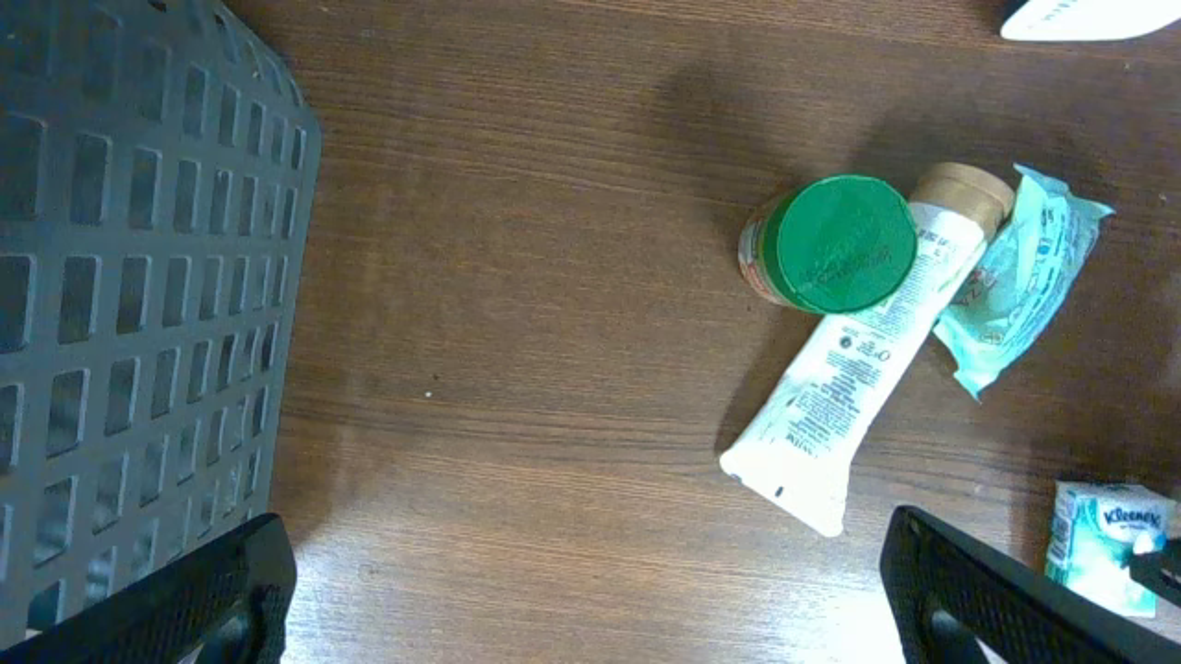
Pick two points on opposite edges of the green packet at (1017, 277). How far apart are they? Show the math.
Real span: about 11.9 cm
Opposite edges: (962, 384), (1066, 184)
Apparent span = sqrt((1066 - 962)^2 + (384 - 184)^2) = 225 px
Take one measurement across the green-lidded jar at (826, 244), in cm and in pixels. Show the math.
Real span: about 6.2 cm
Opposite edges: (807, 187), (849, 313)
Apparent span = sqrt((849 - 807)^2 + (313 - 187)^2) = 133 px
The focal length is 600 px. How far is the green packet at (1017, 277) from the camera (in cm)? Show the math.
Depth = focal length * real span / apparent span = 600 * 11.9 / 225 = 31.7 cm
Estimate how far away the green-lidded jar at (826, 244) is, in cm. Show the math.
Depth = focal length * real span / apparent span = 600 * 6.2 / 133 = 28.0 cm
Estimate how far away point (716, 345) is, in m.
0.367
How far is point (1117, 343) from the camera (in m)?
0.362
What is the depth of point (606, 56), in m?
0.351
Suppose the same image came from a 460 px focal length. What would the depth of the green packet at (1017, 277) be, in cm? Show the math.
Depth = focal length * real span / apparent span = 460 * 11.9 / 225 = 24.3 cm
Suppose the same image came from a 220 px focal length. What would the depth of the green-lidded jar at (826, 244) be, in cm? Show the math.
Depth = focal length * real span / apparent span = 220 * 6.2 / 133 = 10.3 cm
